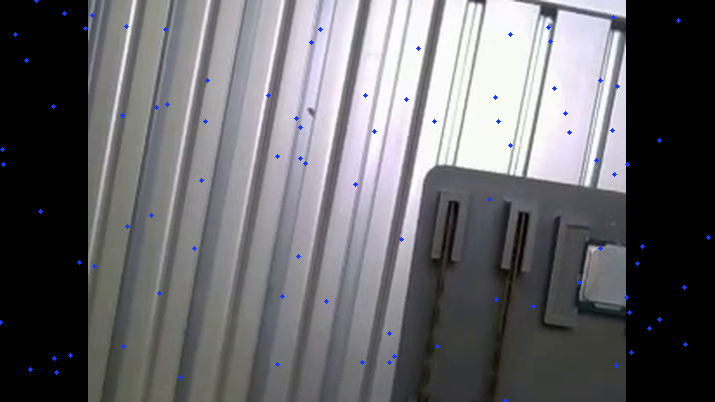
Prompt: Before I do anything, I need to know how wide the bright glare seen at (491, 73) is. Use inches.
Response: Something like 1.1 inches.

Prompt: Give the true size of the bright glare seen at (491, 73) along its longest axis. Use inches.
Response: 3.6 inches end to end.

